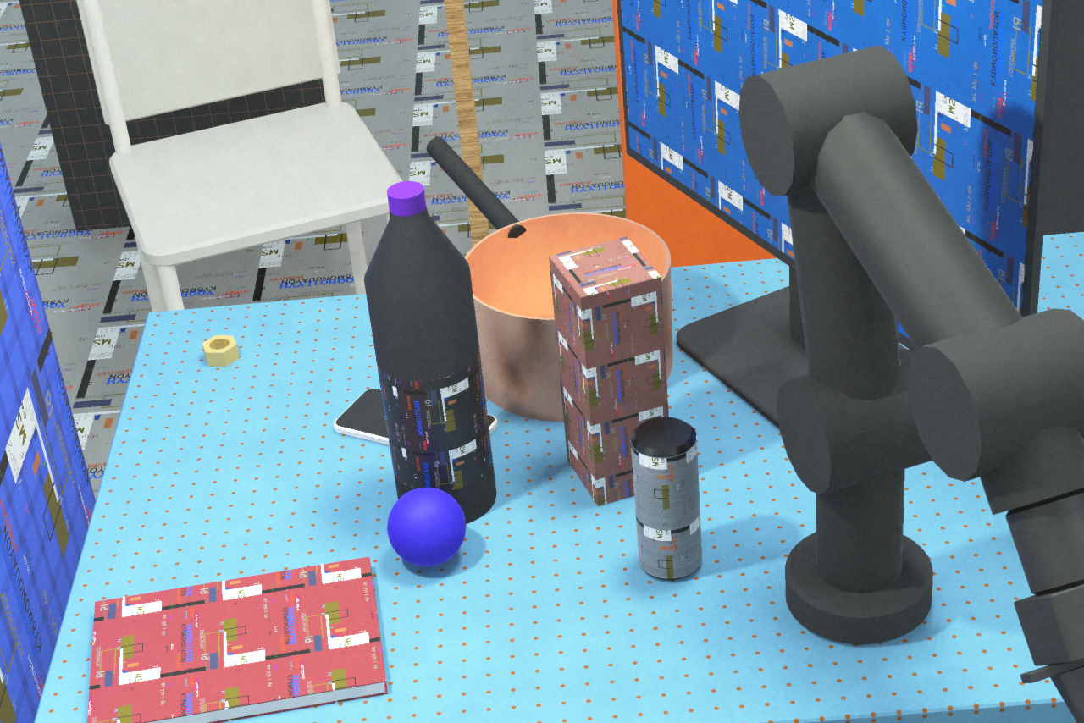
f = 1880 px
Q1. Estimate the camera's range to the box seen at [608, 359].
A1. Maybe 1.57 m.

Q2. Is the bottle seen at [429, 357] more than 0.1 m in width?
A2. No

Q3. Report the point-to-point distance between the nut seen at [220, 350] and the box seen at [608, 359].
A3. I get 0.49 m.

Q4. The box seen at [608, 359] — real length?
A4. About 0.23 m, I think.

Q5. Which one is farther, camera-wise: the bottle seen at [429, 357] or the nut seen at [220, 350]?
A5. The nut is the more distant one.

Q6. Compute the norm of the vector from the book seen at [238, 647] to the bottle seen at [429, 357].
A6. 0.28 m

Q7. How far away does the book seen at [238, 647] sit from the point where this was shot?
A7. I'd estimate 1.51 m.

